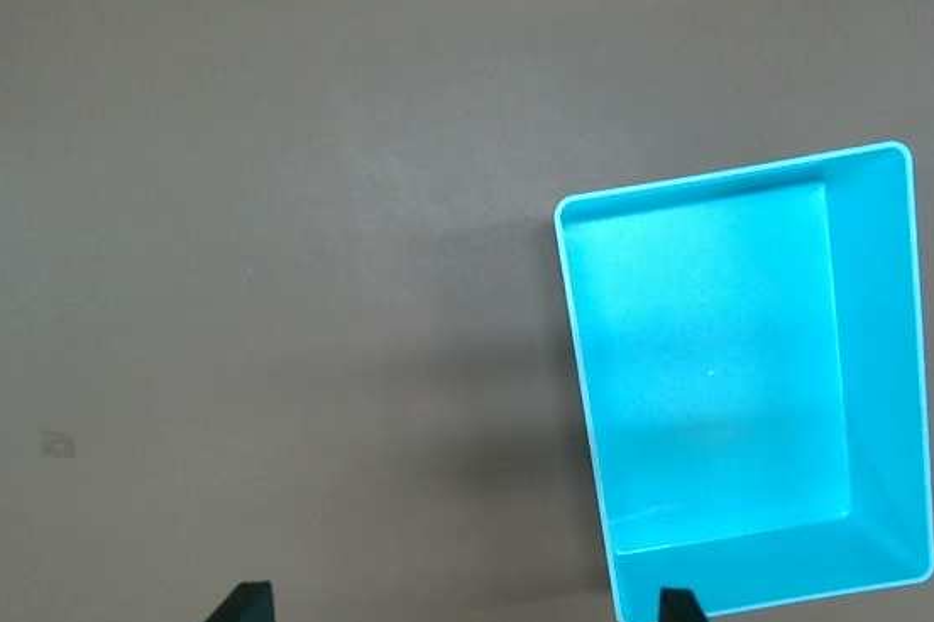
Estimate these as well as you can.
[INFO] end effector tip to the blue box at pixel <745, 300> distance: 45 centimetres
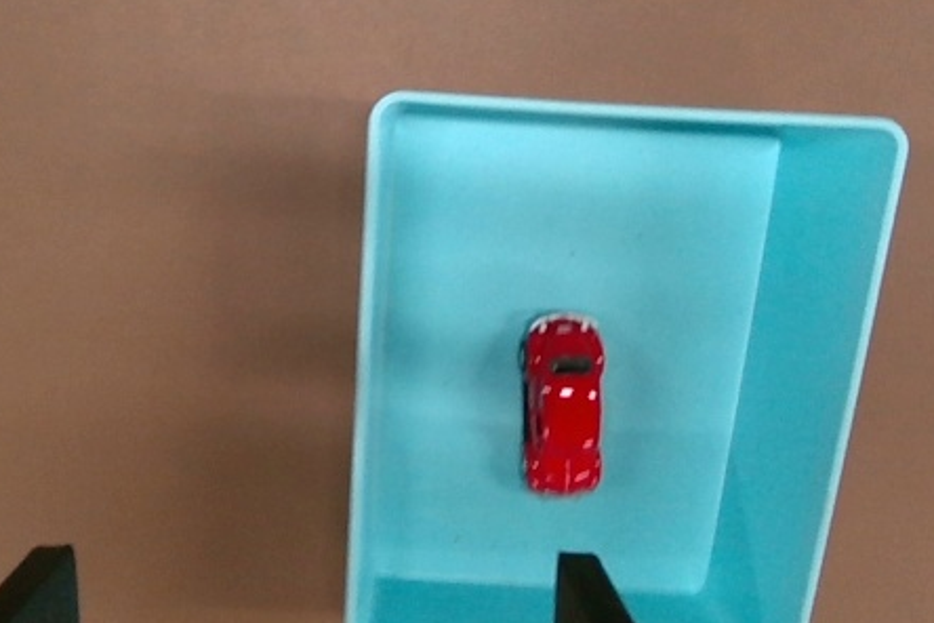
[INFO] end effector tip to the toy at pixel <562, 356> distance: 31 centimetres
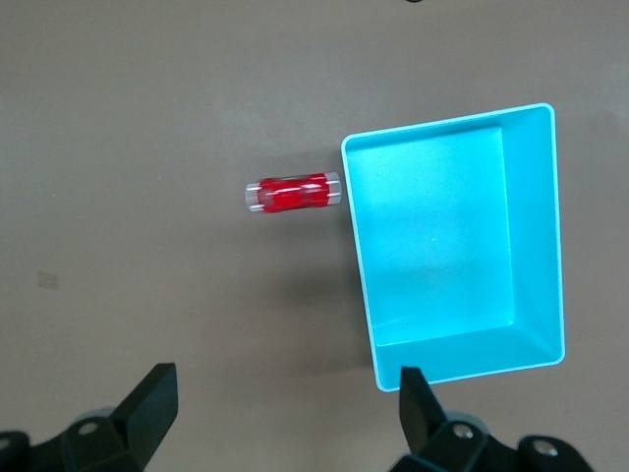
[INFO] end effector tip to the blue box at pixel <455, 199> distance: 44 centimetres
